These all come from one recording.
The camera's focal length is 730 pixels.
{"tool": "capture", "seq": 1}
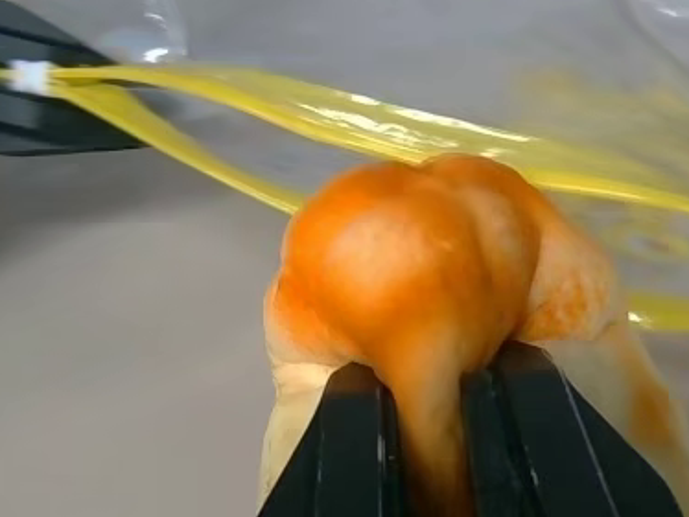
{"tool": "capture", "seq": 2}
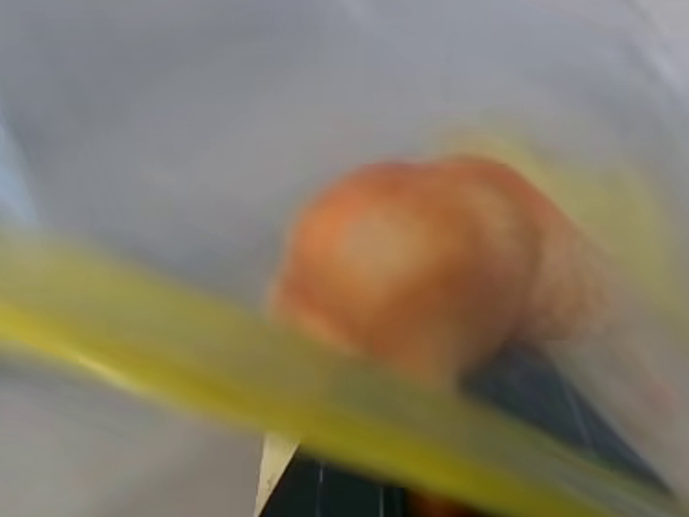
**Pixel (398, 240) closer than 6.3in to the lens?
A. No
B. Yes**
B

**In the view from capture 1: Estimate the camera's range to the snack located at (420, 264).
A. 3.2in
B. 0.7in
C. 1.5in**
A

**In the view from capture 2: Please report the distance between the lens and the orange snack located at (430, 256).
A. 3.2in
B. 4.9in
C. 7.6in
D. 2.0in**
A

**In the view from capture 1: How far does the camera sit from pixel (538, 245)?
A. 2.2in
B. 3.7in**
B

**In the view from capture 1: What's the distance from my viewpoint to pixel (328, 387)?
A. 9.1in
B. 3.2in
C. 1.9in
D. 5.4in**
B

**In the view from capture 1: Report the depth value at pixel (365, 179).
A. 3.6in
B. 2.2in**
A

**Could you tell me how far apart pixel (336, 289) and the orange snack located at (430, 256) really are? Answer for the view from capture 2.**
0.4in

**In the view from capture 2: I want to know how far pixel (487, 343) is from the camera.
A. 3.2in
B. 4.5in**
A

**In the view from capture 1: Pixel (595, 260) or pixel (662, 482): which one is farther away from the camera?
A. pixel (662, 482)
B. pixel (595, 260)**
B

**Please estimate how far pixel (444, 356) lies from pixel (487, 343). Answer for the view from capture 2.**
0.3in

